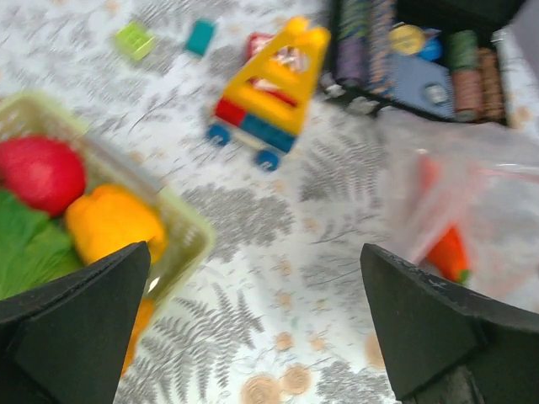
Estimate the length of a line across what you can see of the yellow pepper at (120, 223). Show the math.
Physical size ~ 7.9 cm
Opposite edges: (66, 224), (162, 223)
Apparent size = sqrt((162 - 66)**2 + (224 - 223)**2) = 96 px
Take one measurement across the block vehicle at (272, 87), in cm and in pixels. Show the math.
Physical size ~ 7.4 cm
Opposite edges: (240, 70), (307, 106)
Apparent size = sqrt((307 - 240)**2 + (106 - 70)**2) = 76 px
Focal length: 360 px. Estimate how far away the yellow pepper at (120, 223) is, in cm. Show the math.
Distance = focal length * physical size / apparent size = 360 * 7.9 / 96 = 29.6 cm
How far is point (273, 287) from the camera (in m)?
0.392
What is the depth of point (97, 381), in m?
0.103
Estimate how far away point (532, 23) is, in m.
0.655
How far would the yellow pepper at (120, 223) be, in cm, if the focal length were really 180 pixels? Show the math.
Distance = focal length * physical size / apparent size = 180 * 7.9 / 96 = 14.8 cm
